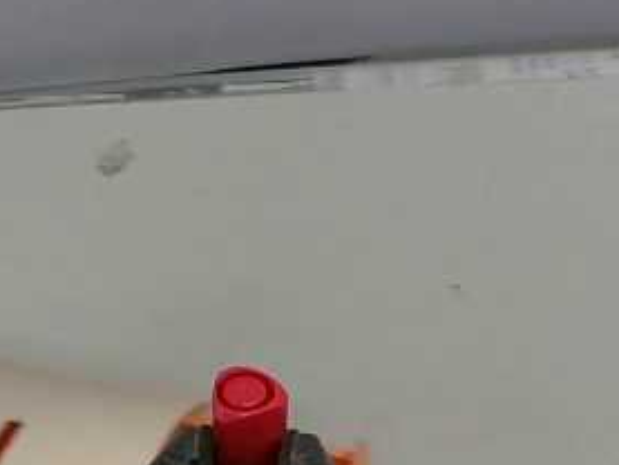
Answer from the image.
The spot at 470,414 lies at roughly 55.6 centimetres from the camera.
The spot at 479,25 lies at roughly 69.0 centimetres from the camera.
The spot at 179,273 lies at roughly 60.9 centimetres from the camera.
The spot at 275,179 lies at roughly 64.6 centimetres from the camera.
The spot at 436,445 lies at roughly 54.6 centimetres from the camera.
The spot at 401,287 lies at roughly 60.1 centimetres from the camera.
